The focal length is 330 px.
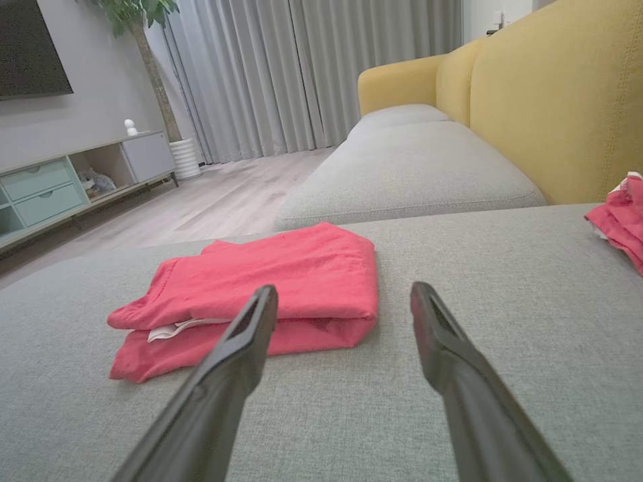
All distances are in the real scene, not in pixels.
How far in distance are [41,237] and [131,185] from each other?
690mm

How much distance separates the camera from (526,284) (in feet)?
0.856

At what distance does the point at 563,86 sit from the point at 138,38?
11.478ft

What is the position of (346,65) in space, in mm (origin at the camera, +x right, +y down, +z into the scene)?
(253, -1739, 3394)

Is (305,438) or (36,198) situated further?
(36,198)

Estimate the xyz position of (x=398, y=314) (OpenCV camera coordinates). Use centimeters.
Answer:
(6.0, 5.8, 25.4)

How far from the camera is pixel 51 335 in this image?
0.334 meters

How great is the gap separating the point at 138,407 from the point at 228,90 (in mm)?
4015

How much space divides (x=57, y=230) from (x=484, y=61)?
2.805m

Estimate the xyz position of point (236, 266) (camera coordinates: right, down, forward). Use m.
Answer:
(-0.076, 0.023, 0.301)

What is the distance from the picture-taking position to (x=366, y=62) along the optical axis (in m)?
3.346

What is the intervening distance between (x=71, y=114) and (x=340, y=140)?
7.727 ft

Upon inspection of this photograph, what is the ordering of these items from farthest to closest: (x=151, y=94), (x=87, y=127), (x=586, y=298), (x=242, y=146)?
(x=242, y=146), (x=151, y=94), (x=87, y=127), (x=586, y=298)

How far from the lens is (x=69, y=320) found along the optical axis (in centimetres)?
35.3

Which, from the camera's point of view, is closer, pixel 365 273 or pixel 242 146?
pixel 365 273

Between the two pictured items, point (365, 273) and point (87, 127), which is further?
point (87, 127)

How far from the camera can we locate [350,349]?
230 mm

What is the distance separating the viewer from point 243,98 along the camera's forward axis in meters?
3.739

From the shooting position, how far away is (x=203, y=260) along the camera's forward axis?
1.085ft

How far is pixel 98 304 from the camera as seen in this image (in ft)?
1.225

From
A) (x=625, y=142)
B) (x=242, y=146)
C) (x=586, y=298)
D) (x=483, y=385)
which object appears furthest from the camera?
(x=242, y=146)

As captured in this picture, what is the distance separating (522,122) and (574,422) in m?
0.842

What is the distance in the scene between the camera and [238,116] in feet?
12.589
